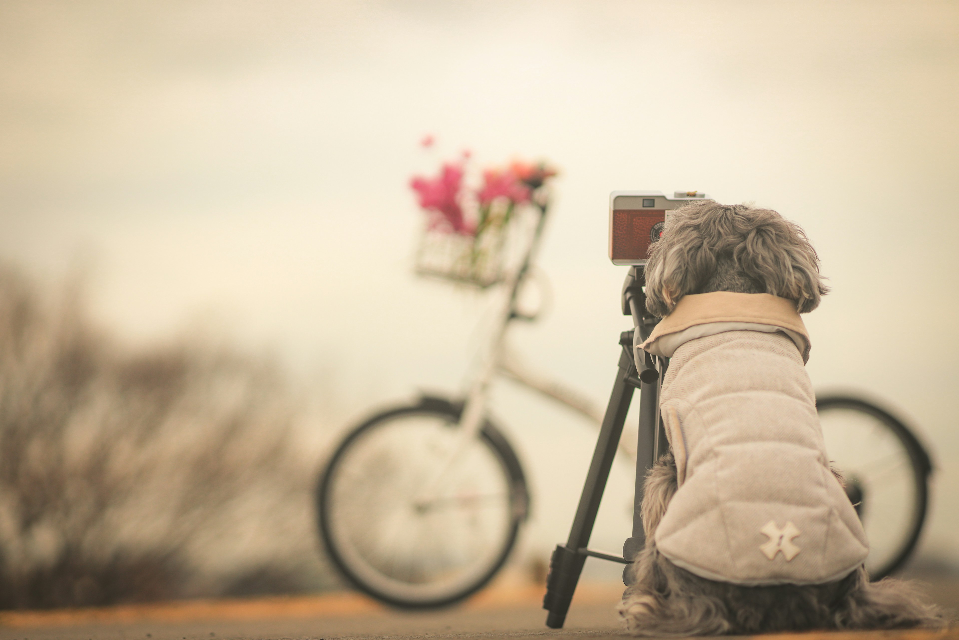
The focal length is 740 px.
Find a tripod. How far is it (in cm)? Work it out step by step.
Position in the image: (606, 449)
Endpoints: (557, 628), (643, 268)
Span in the image = √((643 − 557)² + (628 − 268)²) = 370 px
Physical span ≈ 42.0 cm
Distance from the camera = focal length × physical span / span in the image = 740 × 42.0 / 370 = 84.0 cm
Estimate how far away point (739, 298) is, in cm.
68.3
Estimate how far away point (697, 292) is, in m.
0.706
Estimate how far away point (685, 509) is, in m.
0.628
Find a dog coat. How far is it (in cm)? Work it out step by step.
Position in the image: (750, 447)
Endpoints: (713, 295), (782, 582)
Span in the image = √((782 − 713)² + (582 − 295)²) = 295 px
Physical span ≈ 25.1 cm
Distance from the camera = focal length × physical span / span in the image = 740 × 25.1 / 295 = 63.0 cm
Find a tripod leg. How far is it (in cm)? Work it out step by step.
Position in the image: (589, 502)
Endpoints: (549, 626), (629, 355)
Span in the image = √((629 − 549)² + (626 − 355)²) = 283 px
Physical span ≈ 32.2 cm
Distance from the camera = focal length × physical span / span in the image = 740 × 32.2 / 283 = 84.2 cm
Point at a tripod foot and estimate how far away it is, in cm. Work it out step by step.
Position in the image: (561, 583)
Endpoints: (552, 628), (569, 548)
Span in the image = √((569 − 552)² + (628 − 548)²) = 82 px
Physical span ≈ 9.4 cm
Distance from the camera = focal length × physical span / span in the image = 740 × 9.4 / 82 = 84.8 cm
